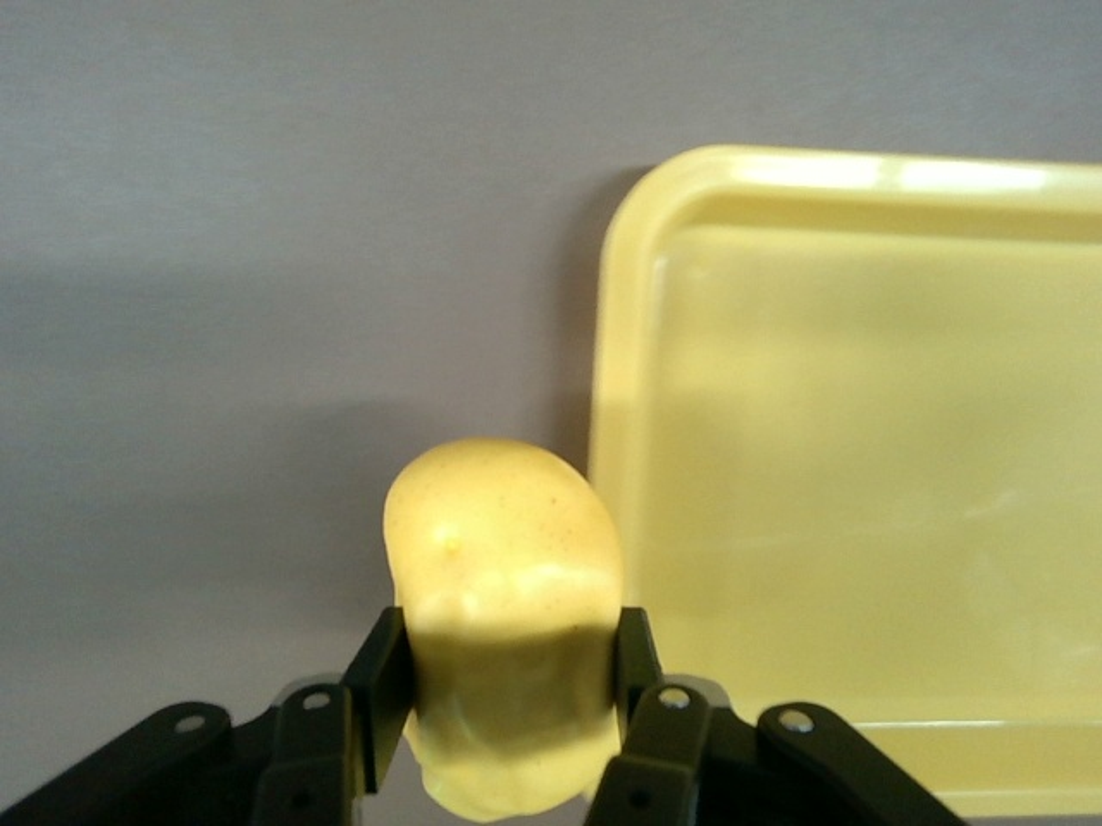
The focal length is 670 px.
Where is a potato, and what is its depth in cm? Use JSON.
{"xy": [500, 604], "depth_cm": 14.2}
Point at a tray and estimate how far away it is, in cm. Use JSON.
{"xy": [861, 484], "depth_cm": 26.0}
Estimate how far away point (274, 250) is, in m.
0.228
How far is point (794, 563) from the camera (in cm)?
26.8
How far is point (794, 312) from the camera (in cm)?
24.0
